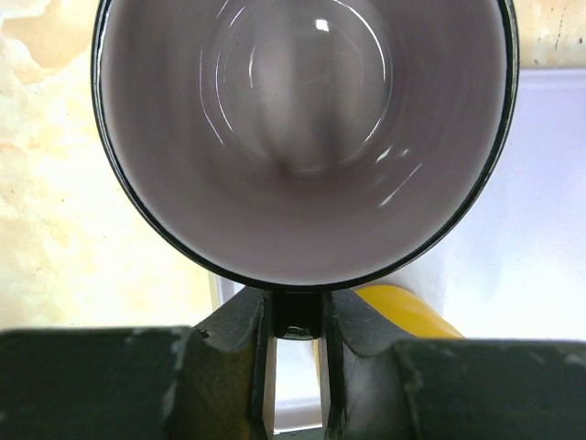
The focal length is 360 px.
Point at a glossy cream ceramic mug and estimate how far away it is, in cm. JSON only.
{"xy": [302, 142], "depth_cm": 15.6}
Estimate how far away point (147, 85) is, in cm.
8.8
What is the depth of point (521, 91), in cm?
20.9
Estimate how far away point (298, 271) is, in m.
0.09
